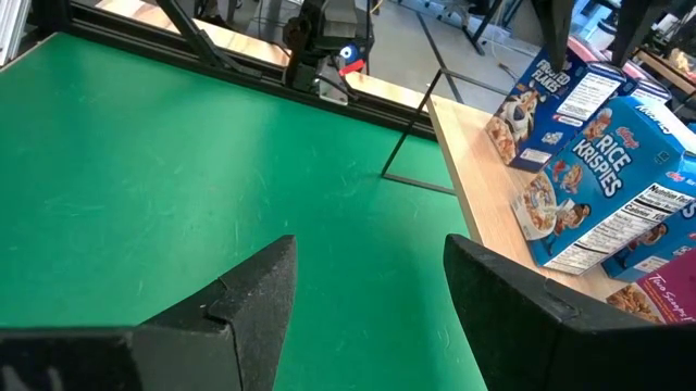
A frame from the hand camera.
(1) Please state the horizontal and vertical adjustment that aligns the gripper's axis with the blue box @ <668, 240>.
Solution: right: 23.9 cm; down: 7.4 cm
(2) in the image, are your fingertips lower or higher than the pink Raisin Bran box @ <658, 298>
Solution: higher
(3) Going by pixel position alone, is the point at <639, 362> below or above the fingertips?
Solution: below
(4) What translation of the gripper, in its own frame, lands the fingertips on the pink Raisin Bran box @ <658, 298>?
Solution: right: 19.0 cm; down: 8.7 cm; forward: 9.1 cm
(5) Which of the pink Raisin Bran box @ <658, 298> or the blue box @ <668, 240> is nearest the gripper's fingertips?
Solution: the pink Raisin Bran box
